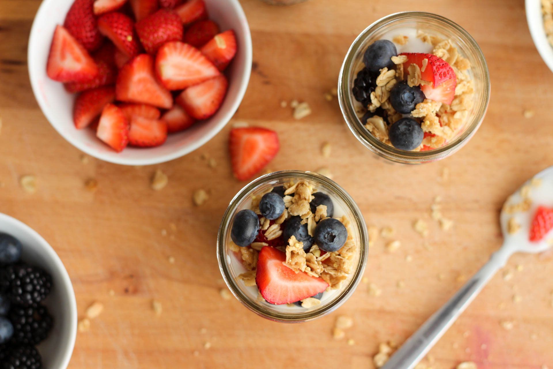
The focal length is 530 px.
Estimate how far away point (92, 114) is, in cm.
28.7
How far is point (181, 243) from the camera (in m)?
0.308
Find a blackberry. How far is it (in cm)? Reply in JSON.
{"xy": [30, 324], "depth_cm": 28.4}
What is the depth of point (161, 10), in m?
0.279
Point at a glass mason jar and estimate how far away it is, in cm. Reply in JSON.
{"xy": [432, 29], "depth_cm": 28.1}
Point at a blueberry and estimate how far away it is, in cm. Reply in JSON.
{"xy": [245, 228], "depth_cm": 24.0}
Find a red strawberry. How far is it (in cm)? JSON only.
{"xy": [283, 279], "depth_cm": 24.2}
